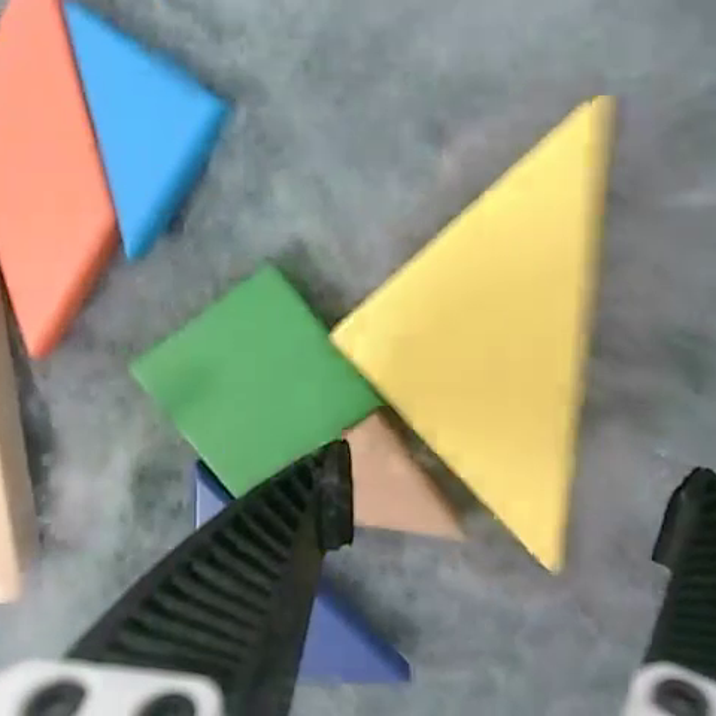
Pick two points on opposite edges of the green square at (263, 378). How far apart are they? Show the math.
Actual span ≈ 3.6 cm
Edges: (185, 437), (328, 330)
Apparent span = √((328 - 185)² + (437 - 330)²) = 179 px
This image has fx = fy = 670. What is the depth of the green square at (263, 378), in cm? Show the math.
Depth = focal length · actual span / apparent span = 670 · 3.6 / 179 = 13.5 cm
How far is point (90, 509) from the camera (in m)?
0.148
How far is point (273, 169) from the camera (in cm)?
13.2
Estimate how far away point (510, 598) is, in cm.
15.1
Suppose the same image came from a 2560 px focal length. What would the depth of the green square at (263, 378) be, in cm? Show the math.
Depth = focal length · actual span / apparent span = 2560 · 3.6 / 179 = 51.5 cm
